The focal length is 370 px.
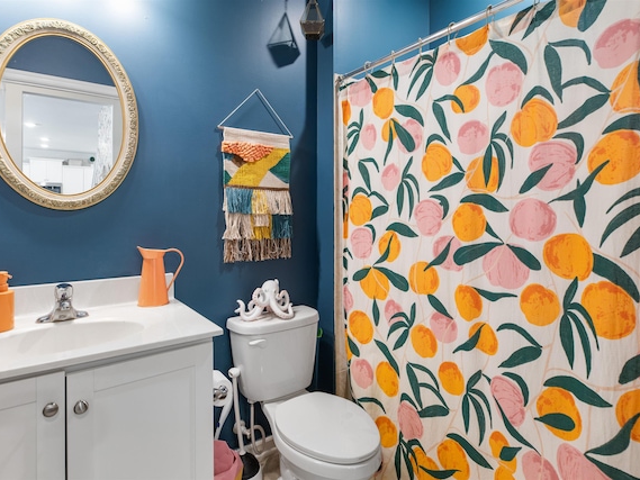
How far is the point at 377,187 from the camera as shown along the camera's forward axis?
5.17ft

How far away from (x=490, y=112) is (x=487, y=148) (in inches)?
4.4

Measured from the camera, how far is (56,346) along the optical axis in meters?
1.18

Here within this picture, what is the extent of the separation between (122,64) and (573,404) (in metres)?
1.86

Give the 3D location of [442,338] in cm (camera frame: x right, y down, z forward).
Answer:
(44, 35, 133)

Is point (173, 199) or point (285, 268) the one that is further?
point (285, 268)

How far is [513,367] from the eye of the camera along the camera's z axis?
1.14m

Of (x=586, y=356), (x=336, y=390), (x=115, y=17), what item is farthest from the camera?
(x=336, y=390)

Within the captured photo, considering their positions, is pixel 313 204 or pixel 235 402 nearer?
pixel 235 402

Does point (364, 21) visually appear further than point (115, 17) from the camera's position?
Yes

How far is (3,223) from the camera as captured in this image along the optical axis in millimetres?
1234

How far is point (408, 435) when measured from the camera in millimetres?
1480

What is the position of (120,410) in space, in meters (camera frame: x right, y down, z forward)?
(-0.54, 0.47, 1.01)

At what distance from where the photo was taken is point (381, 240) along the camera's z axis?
156cm

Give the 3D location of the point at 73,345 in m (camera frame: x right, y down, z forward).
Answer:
(-0.80, 0.34, 1.20)

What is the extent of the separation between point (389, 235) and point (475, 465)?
0.85m

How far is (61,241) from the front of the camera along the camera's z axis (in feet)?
4.36

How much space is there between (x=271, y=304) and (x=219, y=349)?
32cm

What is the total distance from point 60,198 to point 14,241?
20 centimetres

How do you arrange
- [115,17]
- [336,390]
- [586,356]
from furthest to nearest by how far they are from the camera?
[336,390] → [115,17] → [586,356]

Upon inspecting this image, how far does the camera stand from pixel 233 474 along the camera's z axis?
4.55 ft

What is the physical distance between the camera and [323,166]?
6.26ft

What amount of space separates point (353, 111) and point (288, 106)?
14.5 inches
